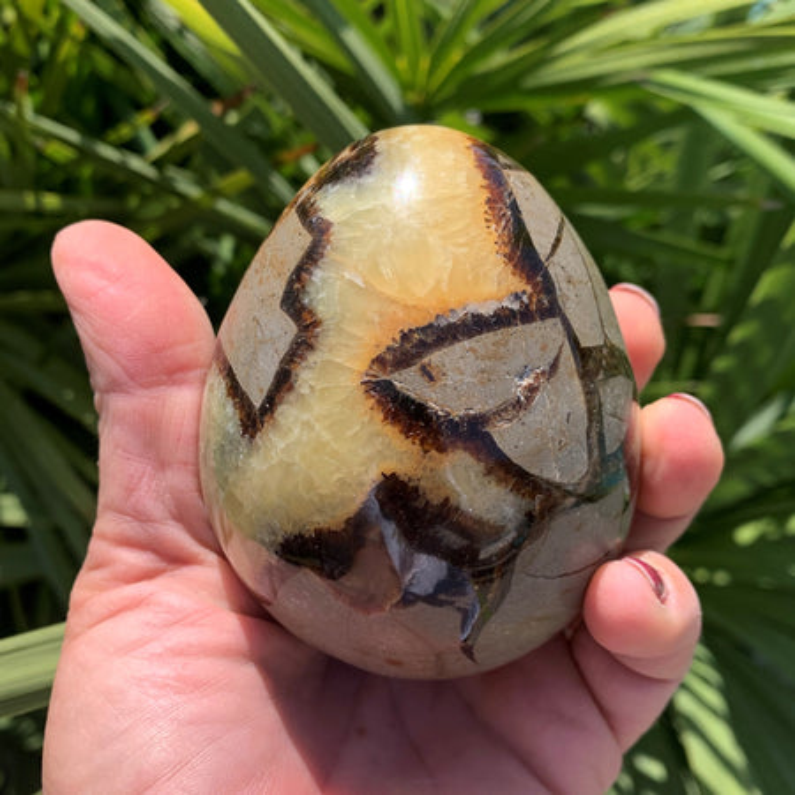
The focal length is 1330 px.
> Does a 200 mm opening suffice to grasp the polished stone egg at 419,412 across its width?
yes
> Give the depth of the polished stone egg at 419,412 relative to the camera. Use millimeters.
229
